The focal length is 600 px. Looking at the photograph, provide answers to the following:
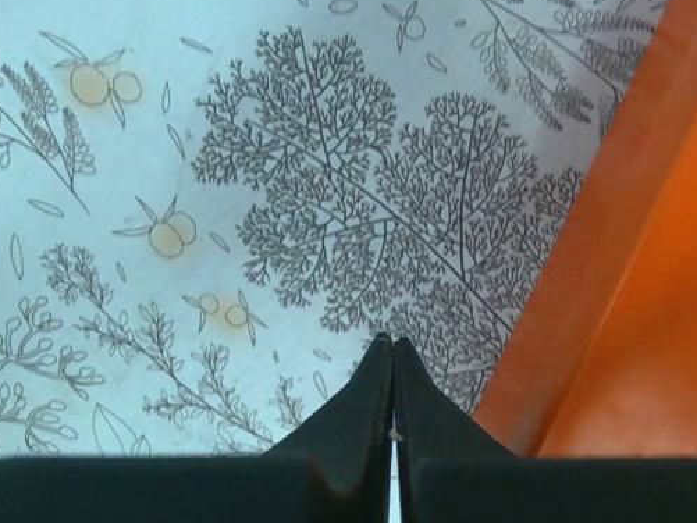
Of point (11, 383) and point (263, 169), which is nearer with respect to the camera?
point (263, 169)

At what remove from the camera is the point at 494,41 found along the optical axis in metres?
0.158

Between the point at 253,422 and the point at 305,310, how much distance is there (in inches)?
1.61

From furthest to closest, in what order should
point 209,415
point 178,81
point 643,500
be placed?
point 209,415, point 178,81, point 643,500

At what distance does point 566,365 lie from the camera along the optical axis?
0.566ft

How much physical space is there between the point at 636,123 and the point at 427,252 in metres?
0.067

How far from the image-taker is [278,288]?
0.592 feet

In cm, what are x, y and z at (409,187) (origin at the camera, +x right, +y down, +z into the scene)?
(1.8, -2.1, 16.9)

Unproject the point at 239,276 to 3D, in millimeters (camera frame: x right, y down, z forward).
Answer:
(-32, 4, 181)

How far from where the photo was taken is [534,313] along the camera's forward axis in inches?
6.76

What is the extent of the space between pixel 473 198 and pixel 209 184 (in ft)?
0.249

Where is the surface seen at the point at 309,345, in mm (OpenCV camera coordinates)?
(-11, 26, 183)

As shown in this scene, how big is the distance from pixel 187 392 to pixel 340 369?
49 mm

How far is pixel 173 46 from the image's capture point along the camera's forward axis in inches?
6.70

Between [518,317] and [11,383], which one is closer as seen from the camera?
[518,317]

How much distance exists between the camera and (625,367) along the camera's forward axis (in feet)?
0.560

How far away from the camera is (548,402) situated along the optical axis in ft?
0.572

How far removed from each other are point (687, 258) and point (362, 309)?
95mm

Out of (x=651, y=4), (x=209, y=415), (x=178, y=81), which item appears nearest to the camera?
(x=651, y=4)

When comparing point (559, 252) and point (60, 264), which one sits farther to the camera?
point (60, 264)

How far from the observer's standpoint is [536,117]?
16.0 centimetres

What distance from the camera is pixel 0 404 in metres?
0.202

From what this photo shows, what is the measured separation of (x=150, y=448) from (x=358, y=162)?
4.49 inches
